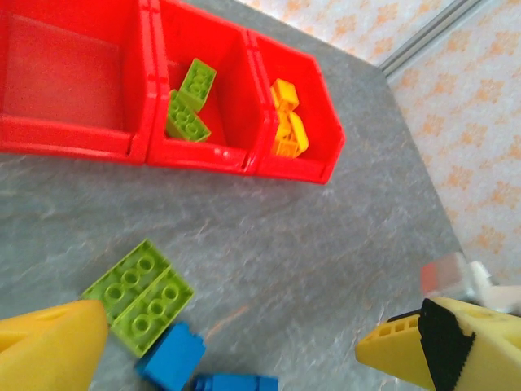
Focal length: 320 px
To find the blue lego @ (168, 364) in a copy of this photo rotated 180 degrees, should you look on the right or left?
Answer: Right.
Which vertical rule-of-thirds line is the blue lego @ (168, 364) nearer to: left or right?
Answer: Left.
